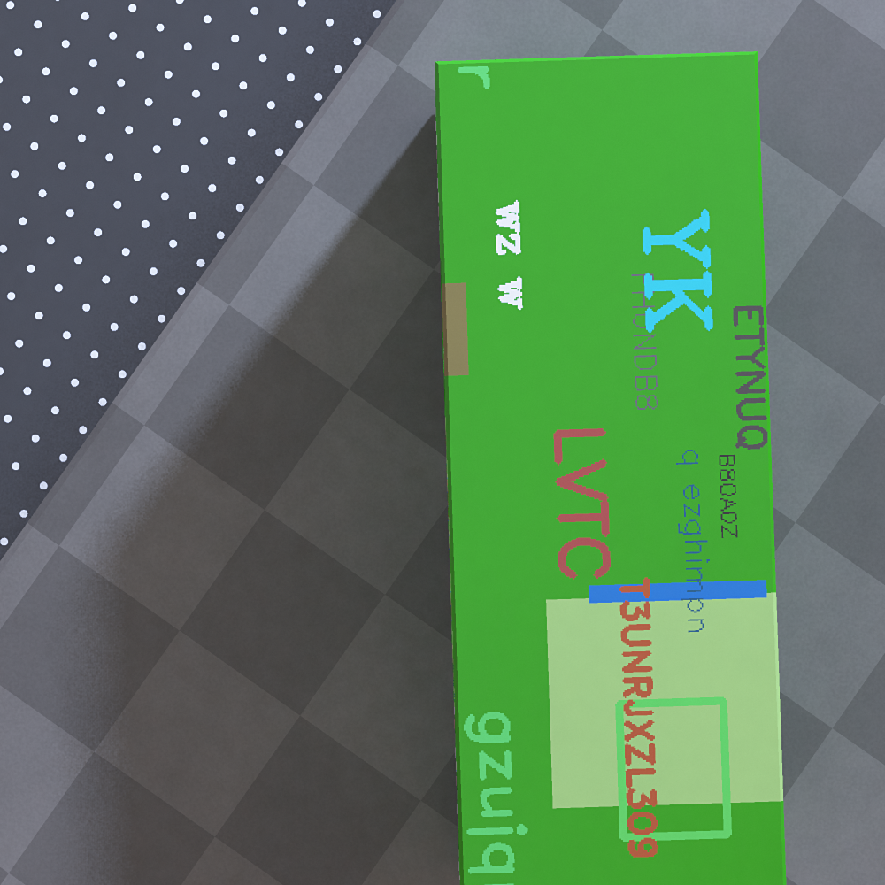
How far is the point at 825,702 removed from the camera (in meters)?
0.643

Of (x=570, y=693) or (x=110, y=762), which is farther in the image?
(x=110, y=762)

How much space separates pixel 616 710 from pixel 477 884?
49 millimetres

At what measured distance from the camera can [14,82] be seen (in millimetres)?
1266

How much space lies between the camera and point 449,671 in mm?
643

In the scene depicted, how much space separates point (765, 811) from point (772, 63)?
0.191m

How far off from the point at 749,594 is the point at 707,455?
3.2cm

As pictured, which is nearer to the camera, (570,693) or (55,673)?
(570,693)

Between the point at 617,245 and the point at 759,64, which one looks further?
the point at 759,64

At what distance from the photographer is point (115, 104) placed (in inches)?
49.85

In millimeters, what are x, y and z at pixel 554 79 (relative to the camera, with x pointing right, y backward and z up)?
(25, -578, 80)

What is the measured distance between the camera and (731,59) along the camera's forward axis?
0.578 metres

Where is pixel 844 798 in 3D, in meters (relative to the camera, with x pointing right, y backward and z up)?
(0.099, -0.642, -0.088)

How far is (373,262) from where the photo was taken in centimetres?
64.6

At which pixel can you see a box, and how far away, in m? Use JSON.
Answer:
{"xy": [609, 471], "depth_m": 0.575}

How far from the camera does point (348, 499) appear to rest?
64.5 centimetres

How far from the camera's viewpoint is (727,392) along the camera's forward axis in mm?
576

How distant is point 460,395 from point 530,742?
7.8 cm
